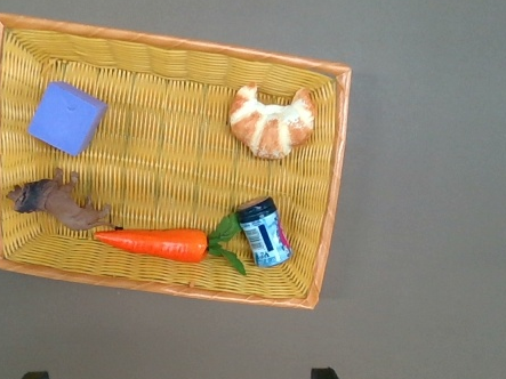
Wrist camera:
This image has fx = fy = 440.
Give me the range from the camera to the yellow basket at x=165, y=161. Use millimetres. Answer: 562 mm
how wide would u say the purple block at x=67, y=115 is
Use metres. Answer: 0.065 m
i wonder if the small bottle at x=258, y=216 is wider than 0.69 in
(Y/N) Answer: Y
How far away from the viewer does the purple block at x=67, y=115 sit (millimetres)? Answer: 485 mm
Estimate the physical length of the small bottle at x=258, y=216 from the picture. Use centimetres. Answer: 8.4 cm
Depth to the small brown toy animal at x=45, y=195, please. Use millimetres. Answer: 511 mm
